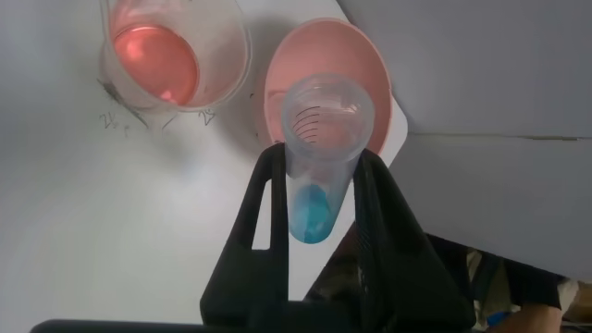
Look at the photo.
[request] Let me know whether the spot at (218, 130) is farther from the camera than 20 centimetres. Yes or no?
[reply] yes
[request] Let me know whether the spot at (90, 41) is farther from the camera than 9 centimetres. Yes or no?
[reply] yes
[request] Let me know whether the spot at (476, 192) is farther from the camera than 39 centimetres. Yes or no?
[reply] yes
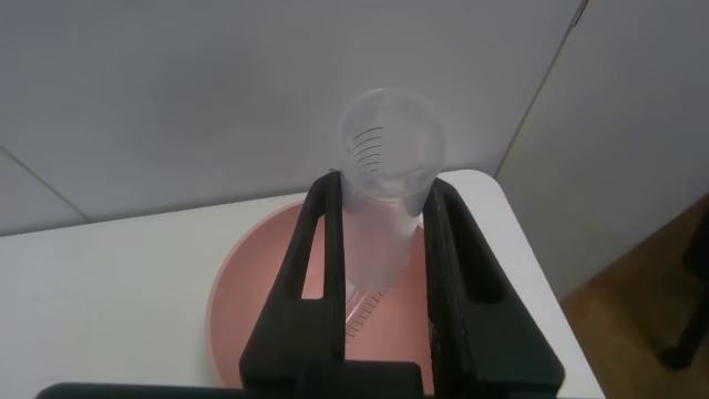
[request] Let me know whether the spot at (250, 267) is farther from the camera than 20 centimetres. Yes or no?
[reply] yes
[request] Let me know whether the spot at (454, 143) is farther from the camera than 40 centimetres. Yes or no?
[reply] no
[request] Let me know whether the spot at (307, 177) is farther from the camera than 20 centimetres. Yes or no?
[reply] yes
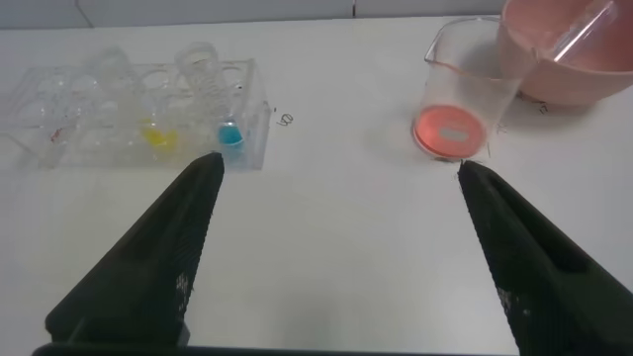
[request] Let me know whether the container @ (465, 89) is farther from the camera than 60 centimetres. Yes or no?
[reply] no
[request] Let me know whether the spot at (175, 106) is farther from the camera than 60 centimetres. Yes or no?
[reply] no
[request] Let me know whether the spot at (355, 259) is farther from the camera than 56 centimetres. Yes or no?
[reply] no
